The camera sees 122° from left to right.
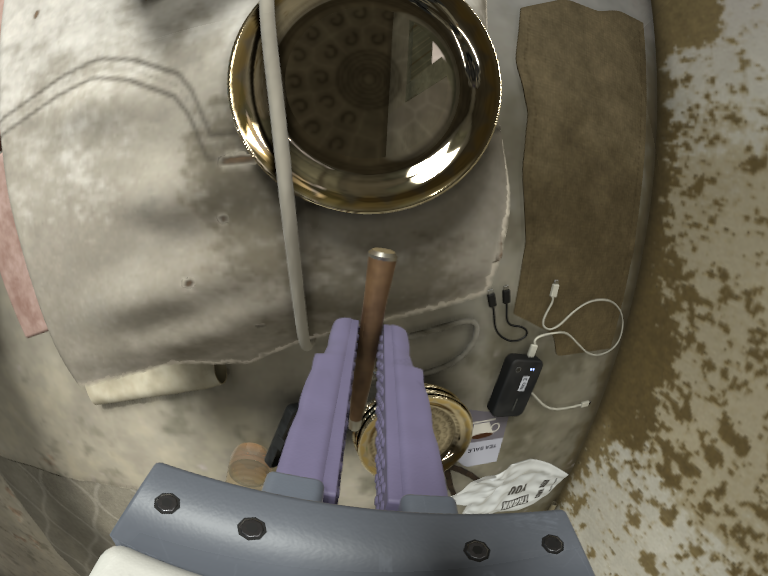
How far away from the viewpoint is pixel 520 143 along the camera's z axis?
411 mm

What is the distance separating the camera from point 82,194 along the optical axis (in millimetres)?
184

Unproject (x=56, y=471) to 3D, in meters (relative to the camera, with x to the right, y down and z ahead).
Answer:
(-0.623, 0.349, 0.421)

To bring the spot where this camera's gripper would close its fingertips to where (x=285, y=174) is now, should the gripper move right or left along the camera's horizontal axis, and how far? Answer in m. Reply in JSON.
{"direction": "left", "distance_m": 0.045}

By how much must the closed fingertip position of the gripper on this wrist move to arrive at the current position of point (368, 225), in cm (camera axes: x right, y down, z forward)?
(-0.3, -6.3, 6.0)

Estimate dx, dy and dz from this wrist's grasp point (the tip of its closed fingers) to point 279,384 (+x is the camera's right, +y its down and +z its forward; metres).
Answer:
(-0.130, 0.103, 0.283)

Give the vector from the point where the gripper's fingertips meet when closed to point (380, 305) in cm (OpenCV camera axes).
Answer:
(0.6, -1.6, -1.3)

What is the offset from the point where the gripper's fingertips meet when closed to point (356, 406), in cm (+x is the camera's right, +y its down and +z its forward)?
(-0.6, 3.5, 0.4)

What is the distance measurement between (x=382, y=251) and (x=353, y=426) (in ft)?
0.299

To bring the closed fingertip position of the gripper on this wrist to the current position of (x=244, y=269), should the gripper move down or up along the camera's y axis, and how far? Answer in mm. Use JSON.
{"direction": "up", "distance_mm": 35}

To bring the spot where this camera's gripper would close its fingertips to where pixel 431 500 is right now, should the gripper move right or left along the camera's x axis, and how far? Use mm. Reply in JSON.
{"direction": "right", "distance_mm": 17}

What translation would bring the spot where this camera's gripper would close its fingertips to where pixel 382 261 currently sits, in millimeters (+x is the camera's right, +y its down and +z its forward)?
(6, -34, -20)

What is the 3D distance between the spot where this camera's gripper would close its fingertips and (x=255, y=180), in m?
0.119

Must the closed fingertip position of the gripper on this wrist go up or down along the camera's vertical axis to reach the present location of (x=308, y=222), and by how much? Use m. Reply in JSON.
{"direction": "up", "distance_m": 0.064}

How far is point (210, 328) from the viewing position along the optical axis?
0.233m

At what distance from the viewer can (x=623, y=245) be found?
0.491m

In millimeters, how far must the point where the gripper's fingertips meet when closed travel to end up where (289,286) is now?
89

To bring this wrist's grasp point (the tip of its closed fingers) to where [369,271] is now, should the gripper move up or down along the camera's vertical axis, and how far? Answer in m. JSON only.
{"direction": "up", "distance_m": 0.030}
